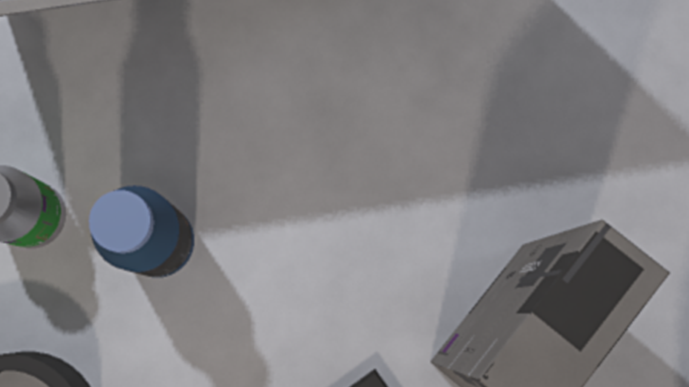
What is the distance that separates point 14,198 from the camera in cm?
55.2

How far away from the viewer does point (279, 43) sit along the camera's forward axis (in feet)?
2.192

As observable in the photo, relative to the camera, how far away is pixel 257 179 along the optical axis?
25.89 inches

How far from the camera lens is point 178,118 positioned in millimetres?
660

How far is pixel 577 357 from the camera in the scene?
1.572 ft

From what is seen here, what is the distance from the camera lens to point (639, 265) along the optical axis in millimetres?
485
